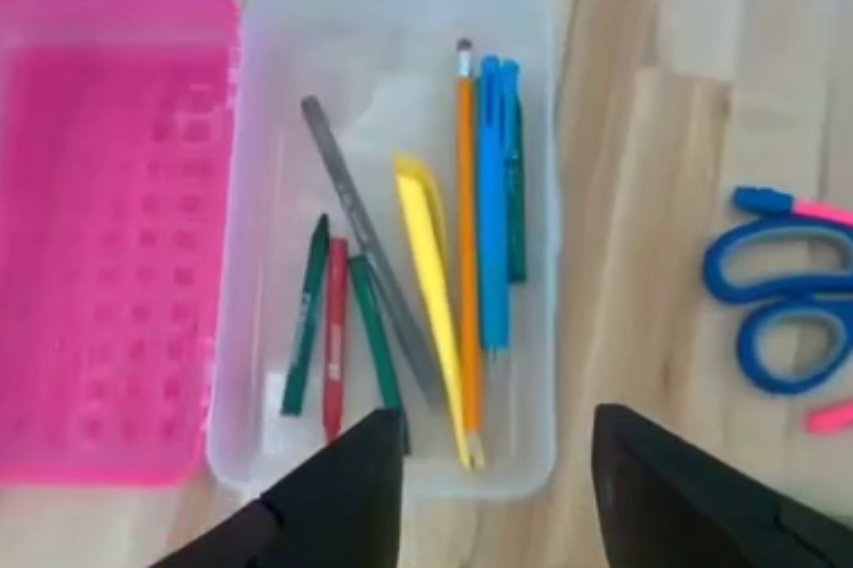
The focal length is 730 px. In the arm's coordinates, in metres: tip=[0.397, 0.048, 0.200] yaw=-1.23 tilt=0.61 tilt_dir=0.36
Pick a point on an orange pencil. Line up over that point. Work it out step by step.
Orange pencil: pixel (468, 323)
Where the gripper would land: (470, 488)
Error right in the picture: about 0.000 m
Error up in the picture: about 0.067 m
Picture right, in the arm's axes = (cos(yaw), sin(yaw)) = (cos(-1.23), sin(-1.23)) = (0.334, -0.942)
Picture up, in the arm's axes = (-sin(yaw), cos(yaw)) = (0.942, 0.334)
Move = error right * picture right + error up * picture up = 0.000 * (0.334, -0.942) + 0.067 * (0.942, 0.334) = (0.063, 0.022) m
Goal = tip + move = (0.397, 0.048) + (0.063, 0.022) = (0.460, 0.070) m
Distance to move = sqrt(0.063^2 + 0.022^2) = 0.067 m
Lined up before moving (within 0.02 m)? 0.067 >= 0.02, so no
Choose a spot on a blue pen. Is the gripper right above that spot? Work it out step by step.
Blue pen: pixel (493, 251)
Where the gripper would land: (470, 488)
Error right in the picture: about 0.011 m
Error up in the picture: about 0.098 m
Picture right, in the arm's axes = (cos(yaw), sin(yaw)) = (cos(-1.23), sin(-1.23)) = (0.334, -0.942)
Picture up, in the arm's axes = (-sin(yaw), cos(yaw)) = (0.942, 0.334)
Move = error right * picture right + error up * picture up = 0.011 * (0.334, -0.942) + 0.098 * (0.942, 0.334) = (0.096, 0.022) m
Goal = tip + move = (0.397, 0.048) + (0.096, 0.022) = (0.493, 0.070) m
Distance to move = sqrt(0.096^2 + 0.022^2) = 0.098 m
Lined up (within 0.02 m)? 0.098 >= 0.02, so no
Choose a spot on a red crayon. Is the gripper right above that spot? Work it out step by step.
Red crayon: pixel (332, 391)
Where the gripper would land: (470, 488)
Error right in the picture: about -0.057 m
Error up in the picture: about 0.040 m
Picture right, in the arm's axes = (cos(yaw), sin(yaw)) = (cos(-1.23), sin(-1.23)) = (0.334, -0.942)
Picture up, in the arm's axes = (-sin(yaw), cos(yaw)) = (0.942, 0.334)
Move = error right * picture right + error up * picture up = -0.057 * (0.334, -0.942) + 0.040 * (0.942, 0.334) = (0.019, 0.067) m
Goal = tip + move = (0.397, 0.048) + (0.019, 0.067) = (0.416, 0.115) m
Distance to move = sqrt(0.019^2 + 0.067^2) = 0.070 m
Lined up (within 0.02 m)? 0.070 >= 0.02, so no
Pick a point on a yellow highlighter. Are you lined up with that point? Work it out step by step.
Yellow highlighter: pixel (418, 192)
Where the gripper would land: (470, 488)
Error right in the picture: about -0.021 m
Error up in the picture: about 0.124 m
Picture right, in the arm's axes = (cos(yaw), sin(yaw)) = (cos(-1.23), sin(-1.23)) = (0.334, -0.942)
Picture up, in the arm's axes = (-sin(yaw), cos(yaw)) = (0.942, 0.334)
Move = error right * picture right + error up * picture up = -0.021 * (0.334, -0.942) + 0.124 * (0.942, 0.334) = (0.110, 0.061) m
Goal = tip + move = (0.397, 0.048) + (0.110, 0.061) = (0.507, 0.109) m
Distance to move = sqrt(0.110^2 + 0.061^2) = 0.126 m
Lined up (within 0.02 m)? 0.126 >= 0.02, so no
